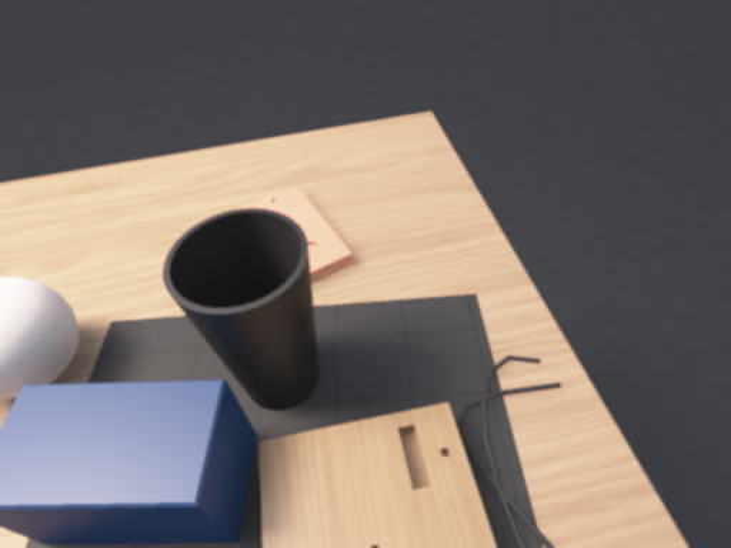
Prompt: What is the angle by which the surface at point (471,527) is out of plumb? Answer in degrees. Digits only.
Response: 90

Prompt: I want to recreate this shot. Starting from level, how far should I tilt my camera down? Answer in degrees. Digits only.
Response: 49

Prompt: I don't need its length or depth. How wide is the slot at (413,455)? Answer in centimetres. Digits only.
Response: 1

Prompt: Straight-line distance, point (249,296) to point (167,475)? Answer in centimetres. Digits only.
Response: 11

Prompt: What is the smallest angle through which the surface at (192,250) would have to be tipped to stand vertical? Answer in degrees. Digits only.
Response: 5

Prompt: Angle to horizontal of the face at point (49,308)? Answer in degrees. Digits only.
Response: 64

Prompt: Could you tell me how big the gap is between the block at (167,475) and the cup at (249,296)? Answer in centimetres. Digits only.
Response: 1

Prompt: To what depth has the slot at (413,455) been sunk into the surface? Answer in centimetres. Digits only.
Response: 1

